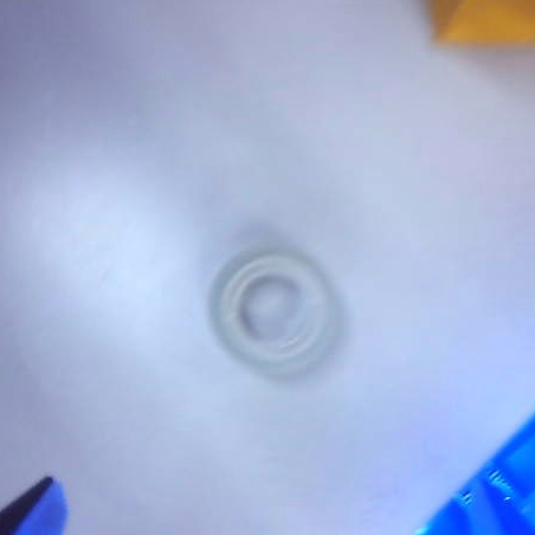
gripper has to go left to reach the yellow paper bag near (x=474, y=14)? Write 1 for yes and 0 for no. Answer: 0
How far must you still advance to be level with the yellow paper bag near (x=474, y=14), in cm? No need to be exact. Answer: 17 cm.
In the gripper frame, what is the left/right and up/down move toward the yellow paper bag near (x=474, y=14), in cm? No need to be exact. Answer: Right: 7 cm, up: 6 cm.
